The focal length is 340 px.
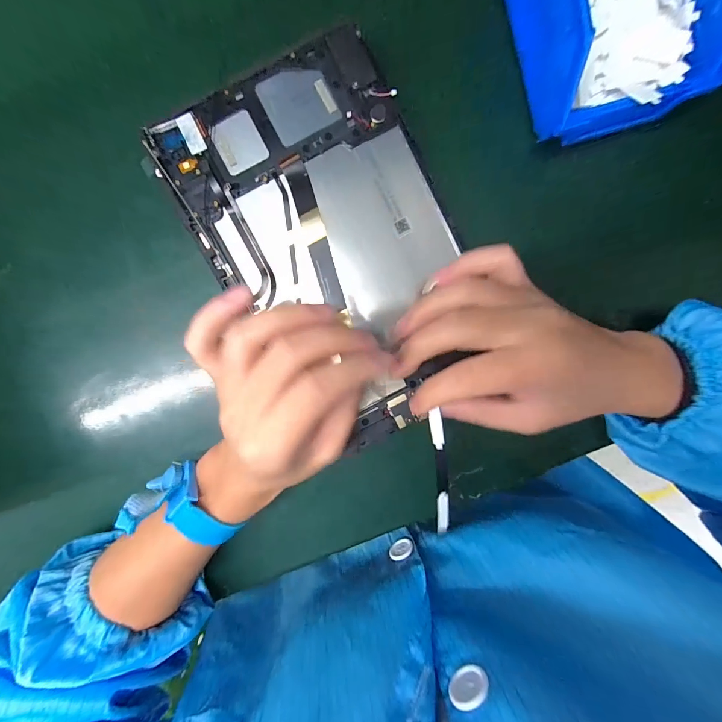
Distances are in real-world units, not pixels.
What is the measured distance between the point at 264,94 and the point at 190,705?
1.218ft

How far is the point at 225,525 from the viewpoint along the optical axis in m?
0.204

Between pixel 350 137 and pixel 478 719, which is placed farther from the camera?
pixel 350 137

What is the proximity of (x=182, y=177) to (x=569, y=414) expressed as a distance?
0.262 metres

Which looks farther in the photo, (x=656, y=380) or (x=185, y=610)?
(x=185, y=610)

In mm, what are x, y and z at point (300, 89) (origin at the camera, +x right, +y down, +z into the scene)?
(-37, -167, 206)

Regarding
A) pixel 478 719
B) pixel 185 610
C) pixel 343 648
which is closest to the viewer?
pixel 478 719

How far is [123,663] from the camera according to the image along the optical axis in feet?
0.616

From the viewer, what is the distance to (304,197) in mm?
212

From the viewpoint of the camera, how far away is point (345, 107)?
20.7 centimetres

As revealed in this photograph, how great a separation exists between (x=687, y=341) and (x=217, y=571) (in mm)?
350

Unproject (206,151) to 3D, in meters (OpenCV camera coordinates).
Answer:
(-0.095, -0.129, 0.207)

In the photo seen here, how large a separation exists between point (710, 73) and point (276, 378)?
12.08 inches

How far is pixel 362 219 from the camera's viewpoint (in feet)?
0.709

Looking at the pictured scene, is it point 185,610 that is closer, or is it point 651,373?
point 651,373

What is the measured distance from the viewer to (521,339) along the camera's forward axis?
163 mm

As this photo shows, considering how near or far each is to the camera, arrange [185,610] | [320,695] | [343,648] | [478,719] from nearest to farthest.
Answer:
[478,719] < [320,695] < [343,648] < [185,610]

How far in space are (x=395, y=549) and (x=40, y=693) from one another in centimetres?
21.6

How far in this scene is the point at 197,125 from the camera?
0.670 feet

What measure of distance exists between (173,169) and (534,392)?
0.806 feet

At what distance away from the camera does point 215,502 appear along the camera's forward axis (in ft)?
0.668

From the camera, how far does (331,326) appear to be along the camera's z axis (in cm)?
15.6

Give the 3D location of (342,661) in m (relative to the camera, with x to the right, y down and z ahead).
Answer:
(-0.010, 0.171, 0.190)
